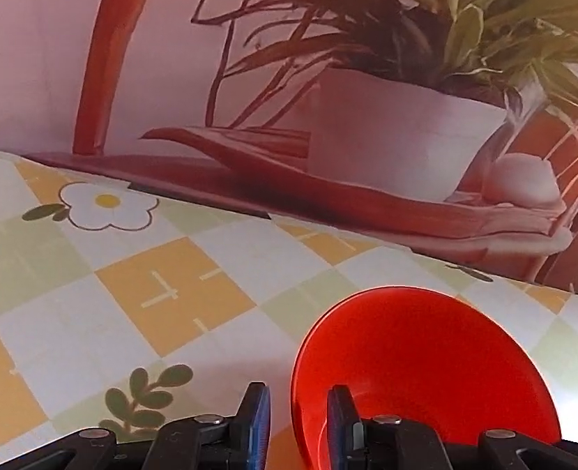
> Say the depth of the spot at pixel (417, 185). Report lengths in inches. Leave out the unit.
14.4
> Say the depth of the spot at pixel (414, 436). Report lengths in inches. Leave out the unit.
3.7
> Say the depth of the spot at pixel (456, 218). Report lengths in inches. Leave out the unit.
15.4
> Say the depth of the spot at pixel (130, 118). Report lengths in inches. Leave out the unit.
11.9
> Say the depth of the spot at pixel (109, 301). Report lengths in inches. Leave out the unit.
9.0
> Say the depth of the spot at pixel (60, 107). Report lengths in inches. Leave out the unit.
11.1
